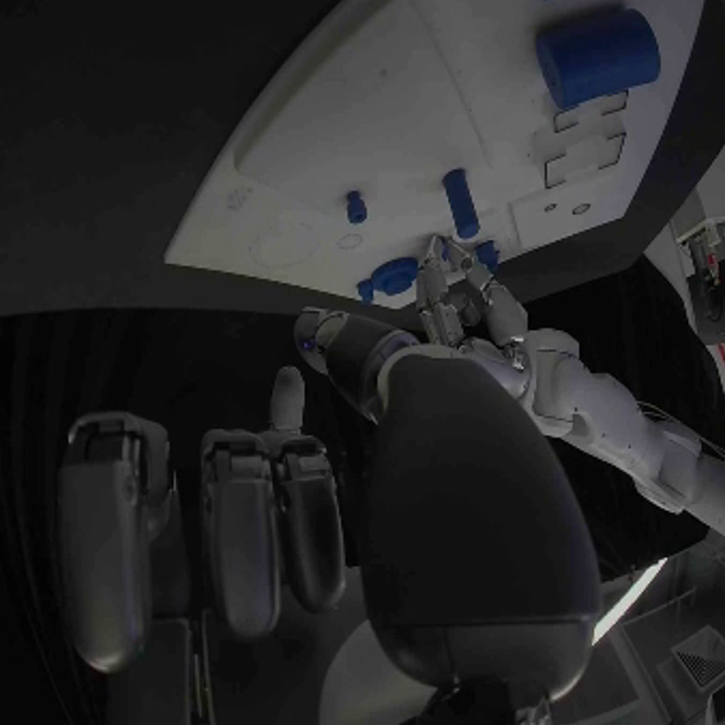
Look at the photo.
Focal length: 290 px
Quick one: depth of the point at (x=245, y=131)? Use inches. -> The camera is 4.9 inches from the point at (x=245, y=131).
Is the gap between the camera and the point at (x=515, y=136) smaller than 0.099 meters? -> No.
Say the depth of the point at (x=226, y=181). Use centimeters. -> About 15.2 centimeters from the camera.
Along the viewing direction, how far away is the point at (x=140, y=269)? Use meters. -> I'd estimate 0.194 meters.
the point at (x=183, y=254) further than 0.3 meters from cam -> No.
